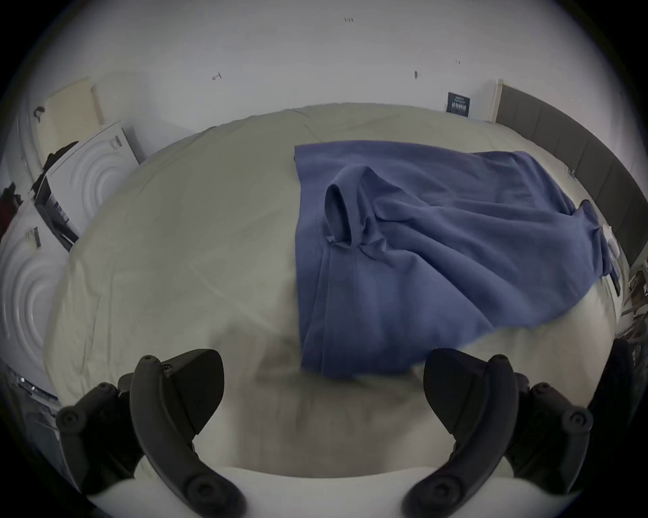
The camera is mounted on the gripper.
For this image, determine the depth of the spot at (235, 275). (Unit: centimeters) Reply in plain English.

Close to 15.5 cm.

How far back from the lens is the spot at (267, 301)? (Unit: centimeters) Reply in plain English.

The depth is 13.9 cm.

Estimate the camera's range to the spot at (333, 197). (Unit: centimeters) Reply in plain English.

Roughly 16.4 cm from the viewpoint.

What is the true 3D distance from the spot at (235, 275) to the spot at (321, 406)? (Unit: centimeters) Reply in plain English.

I'd say 12.3 cm.

The spot at (321, 406) is how far from the camera? (Unit: centimeters) Reply in plain English.

The spot at (321, 406) sits about 9.6 cm away.

Find the real distance, not the image one, between the spot at (333, 197) and the spot at (267, 301). (Unit: centimeters) Reply in plain English.

My estimate is 10.5 cm.

camera to the spot at (232, 388) distance pls
(Unit: centimeters) Reply in plain English.

It's 10.3 cm away.

